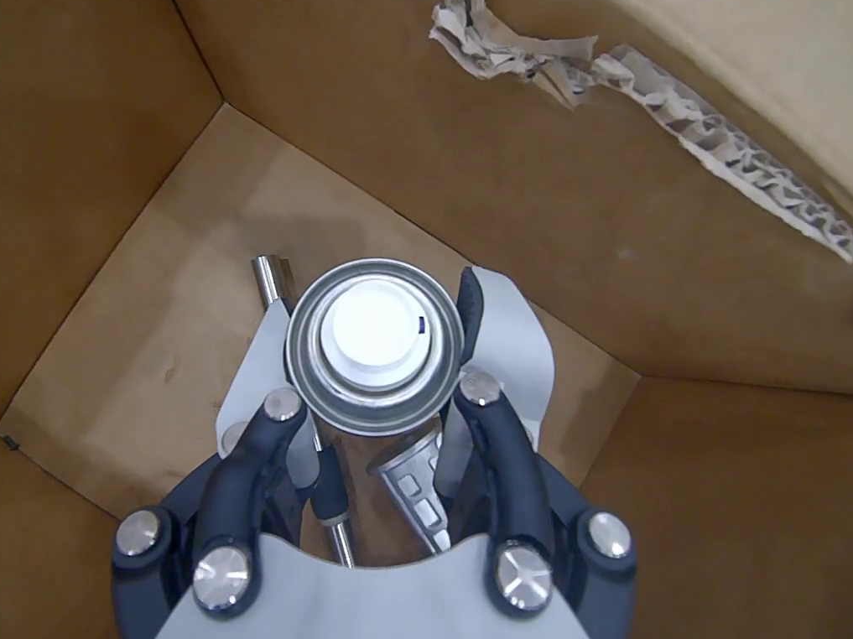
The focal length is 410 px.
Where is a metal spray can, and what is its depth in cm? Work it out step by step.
Location: (375, 378)
Edge pixels: (364, 435), (384, 259)
Size in pixels = sqrt((384 - 364)**2 + (435 - 259)**2) = 177 px
Real size ~ 4.5 cm
Depth = focal length * real size / size in pixels = 410 * 4.5 / 177 = 10.4 cm
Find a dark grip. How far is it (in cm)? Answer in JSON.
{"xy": [329, 491], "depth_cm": 19.5}
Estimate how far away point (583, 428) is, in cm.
22.6
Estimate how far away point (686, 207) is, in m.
0.10
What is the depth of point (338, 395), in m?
0.10
